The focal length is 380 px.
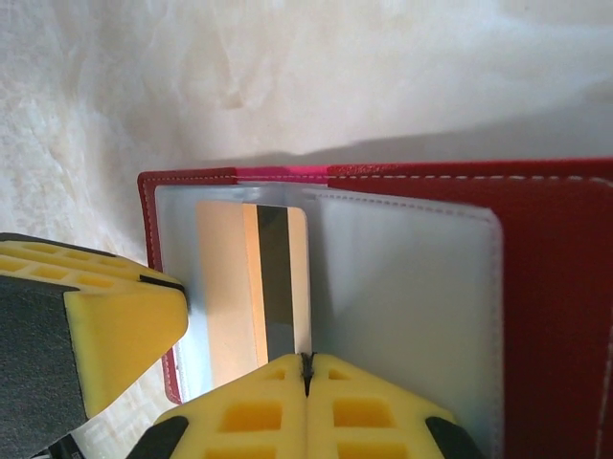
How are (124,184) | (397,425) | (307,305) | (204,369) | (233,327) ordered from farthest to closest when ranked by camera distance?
1. (124,184)
2. (204,369)
3. (233,327)
4. (307,305)
5. (397,425)

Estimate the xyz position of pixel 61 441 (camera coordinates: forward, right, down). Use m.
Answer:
(0.403, -0.265, 0.225)

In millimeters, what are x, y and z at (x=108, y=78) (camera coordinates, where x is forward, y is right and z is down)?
(175, -93, -73)

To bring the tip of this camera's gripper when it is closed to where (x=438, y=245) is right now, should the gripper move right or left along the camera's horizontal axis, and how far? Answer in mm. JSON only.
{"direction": "right", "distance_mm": 26}

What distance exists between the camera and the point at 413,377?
0.272ft

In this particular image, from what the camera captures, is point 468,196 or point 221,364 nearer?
point 468,196

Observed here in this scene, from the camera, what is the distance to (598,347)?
6.0 cm

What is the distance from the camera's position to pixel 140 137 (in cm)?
16.5

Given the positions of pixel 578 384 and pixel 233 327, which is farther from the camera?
pixel 233 327

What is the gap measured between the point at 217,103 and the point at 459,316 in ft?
0.318

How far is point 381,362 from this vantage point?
3.50 inches

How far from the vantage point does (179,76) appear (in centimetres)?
13.5

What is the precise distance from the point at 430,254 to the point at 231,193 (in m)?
0.066

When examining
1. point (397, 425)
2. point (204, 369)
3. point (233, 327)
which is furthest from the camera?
point (204, 369)

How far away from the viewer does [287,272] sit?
0.331 feet

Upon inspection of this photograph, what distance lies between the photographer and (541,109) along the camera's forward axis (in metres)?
0.064

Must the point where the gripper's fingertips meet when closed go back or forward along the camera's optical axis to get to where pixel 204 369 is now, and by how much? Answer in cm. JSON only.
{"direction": "forward", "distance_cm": 5.3}

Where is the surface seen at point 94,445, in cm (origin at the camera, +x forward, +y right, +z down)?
(33.7, -19.2, 19.2)

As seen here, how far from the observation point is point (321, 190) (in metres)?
0.096

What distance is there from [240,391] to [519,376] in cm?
5.2

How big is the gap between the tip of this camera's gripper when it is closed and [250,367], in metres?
0.036

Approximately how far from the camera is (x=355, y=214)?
8.9 centimetres

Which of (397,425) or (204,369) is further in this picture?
(204,369)

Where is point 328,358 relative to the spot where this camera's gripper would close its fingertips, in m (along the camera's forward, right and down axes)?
(-0.006, 0.004, -0.006)

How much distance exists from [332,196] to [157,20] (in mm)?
103

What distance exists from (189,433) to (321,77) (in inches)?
3.21
